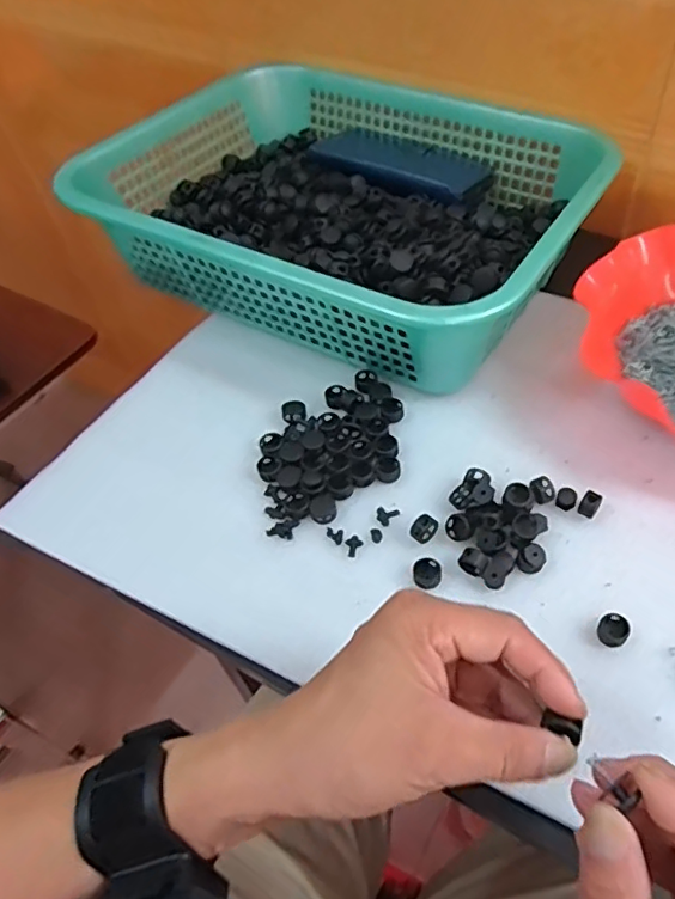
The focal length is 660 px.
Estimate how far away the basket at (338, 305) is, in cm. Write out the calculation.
Edge pixels: (71, 156), (517, 320)
Actual span ≈ 39.8 cm
Span in the image = √((517 - 71)² + (320 - 156)²) = 475 px
Depth = focal length × actual span / span in the image = 660 × 39.8 / 475 = 55.3 cm
